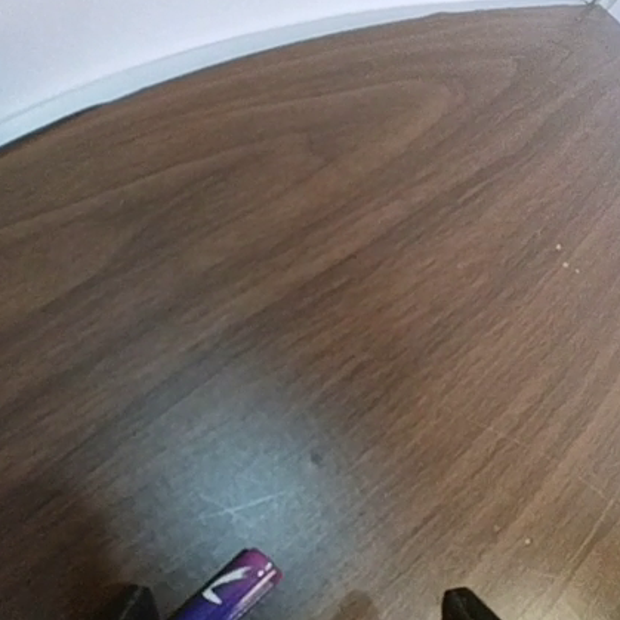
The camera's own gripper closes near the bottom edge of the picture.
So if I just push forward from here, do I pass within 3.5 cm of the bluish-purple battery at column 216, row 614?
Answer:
Yep
